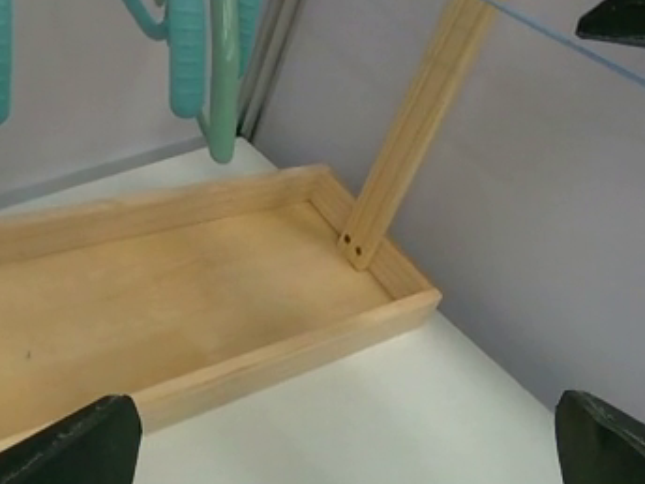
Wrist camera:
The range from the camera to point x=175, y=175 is 36 inches.
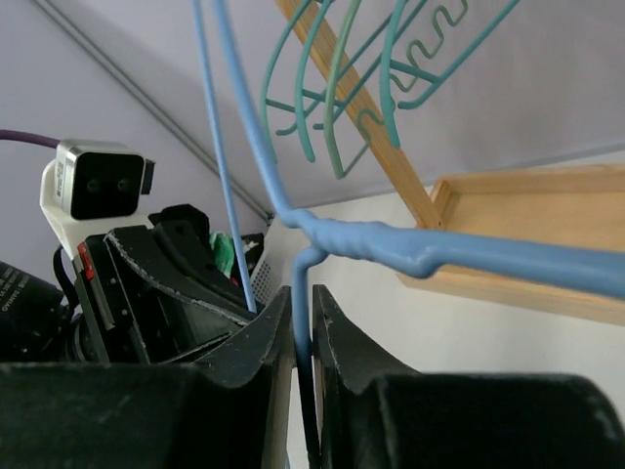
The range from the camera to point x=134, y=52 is 34 inches.
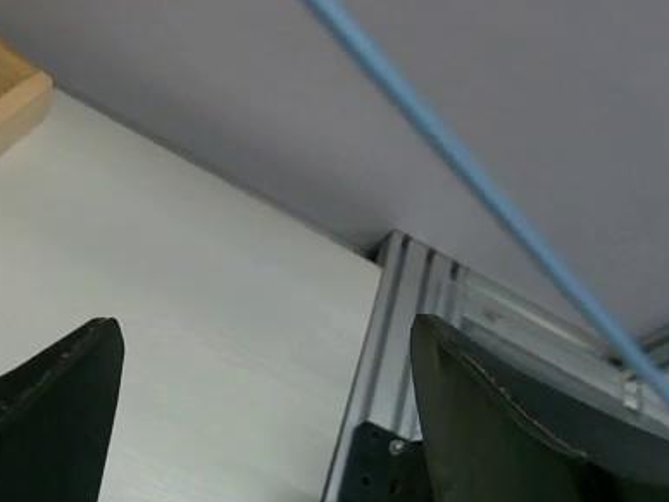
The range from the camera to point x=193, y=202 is 23 inches.
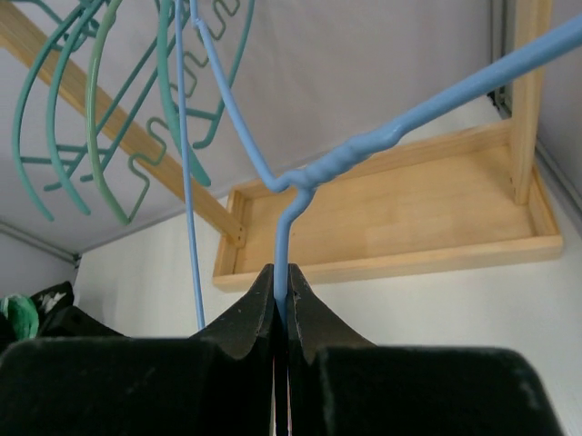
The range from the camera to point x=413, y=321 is 21 inches.
